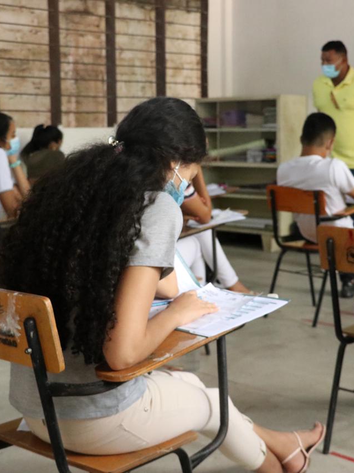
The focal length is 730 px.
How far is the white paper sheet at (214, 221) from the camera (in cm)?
342.4
